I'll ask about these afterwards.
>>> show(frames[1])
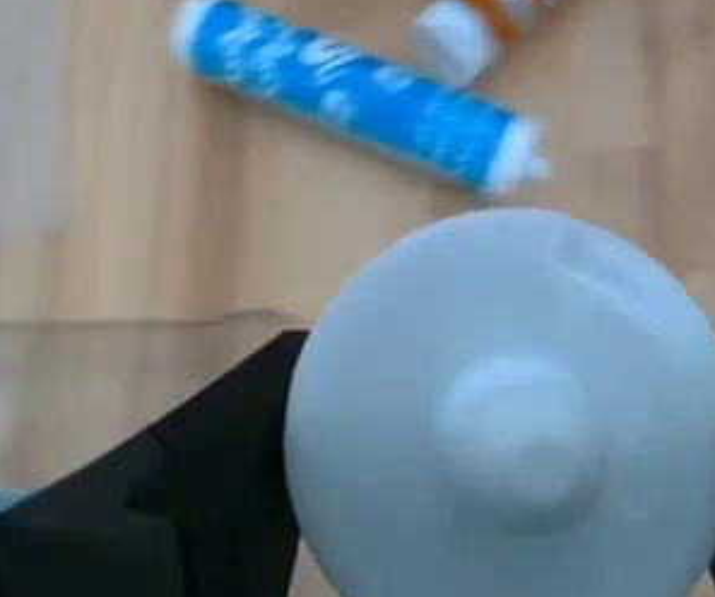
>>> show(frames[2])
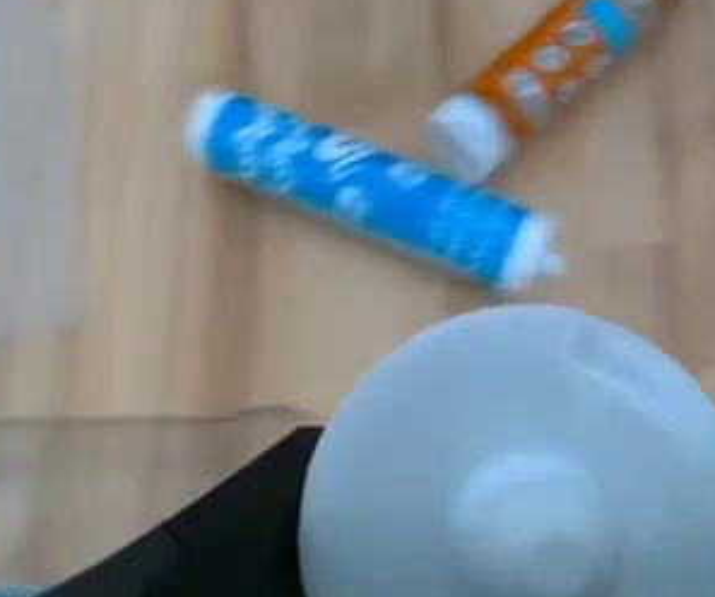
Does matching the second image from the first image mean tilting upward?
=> yes
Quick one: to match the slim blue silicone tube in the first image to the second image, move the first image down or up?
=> down
